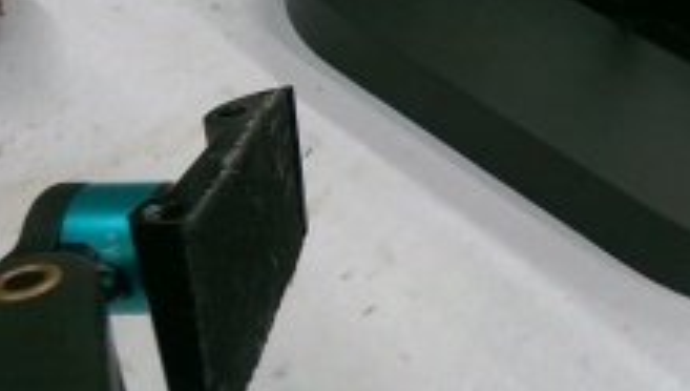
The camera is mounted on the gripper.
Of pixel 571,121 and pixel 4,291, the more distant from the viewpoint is pixel 571,121.
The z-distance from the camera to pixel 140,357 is 204mm.
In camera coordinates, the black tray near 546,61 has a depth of 304mm.
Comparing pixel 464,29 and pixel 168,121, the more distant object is pixel 464,29.
